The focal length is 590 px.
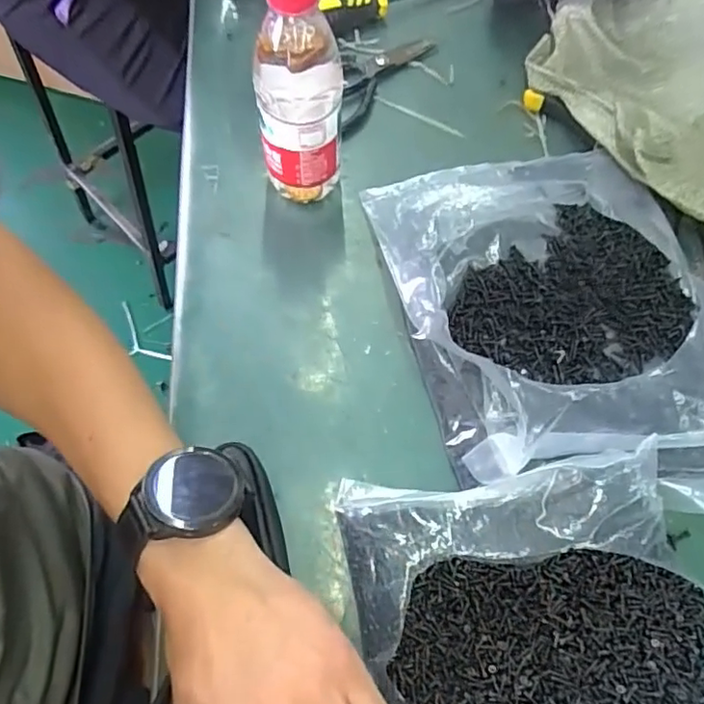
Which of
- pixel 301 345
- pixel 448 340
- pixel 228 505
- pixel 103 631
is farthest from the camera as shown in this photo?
pixel 103 631

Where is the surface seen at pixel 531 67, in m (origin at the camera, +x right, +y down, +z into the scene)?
(0.170, -0.260, 0.589)

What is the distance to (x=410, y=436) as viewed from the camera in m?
0.440

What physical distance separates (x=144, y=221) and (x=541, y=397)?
0.952m

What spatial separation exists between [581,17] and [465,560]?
501mm

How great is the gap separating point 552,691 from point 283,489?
0.221m

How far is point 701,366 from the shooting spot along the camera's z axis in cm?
40.0

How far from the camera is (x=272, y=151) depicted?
487 millimetres

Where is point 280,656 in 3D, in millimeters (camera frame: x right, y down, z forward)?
(-30, 132, 241)

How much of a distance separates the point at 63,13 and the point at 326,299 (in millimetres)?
512

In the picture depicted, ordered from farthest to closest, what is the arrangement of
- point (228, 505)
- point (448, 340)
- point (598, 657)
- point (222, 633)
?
point (448, 340)
point (598, 657)
point (228, 505)
point (222, 633)

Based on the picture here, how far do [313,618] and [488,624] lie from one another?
165mm

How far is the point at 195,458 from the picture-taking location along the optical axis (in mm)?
287

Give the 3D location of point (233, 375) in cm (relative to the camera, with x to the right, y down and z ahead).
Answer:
(-9.1, 2.2, 46.6)

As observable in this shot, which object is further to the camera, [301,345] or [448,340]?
[301,345]

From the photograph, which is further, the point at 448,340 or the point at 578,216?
the point at 578,216

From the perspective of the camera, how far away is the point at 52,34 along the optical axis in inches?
29.68

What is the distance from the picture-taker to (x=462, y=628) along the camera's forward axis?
0.367 m

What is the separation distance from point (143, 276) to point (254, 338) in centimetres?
97.6

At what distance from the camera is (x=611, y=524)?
37.5 cm

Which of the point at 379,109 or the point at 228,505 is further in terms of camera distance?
the point at 379,109

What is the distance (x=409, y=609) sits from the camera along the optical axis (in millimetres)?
364

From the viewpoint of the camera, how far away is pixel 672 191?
19.31 inches
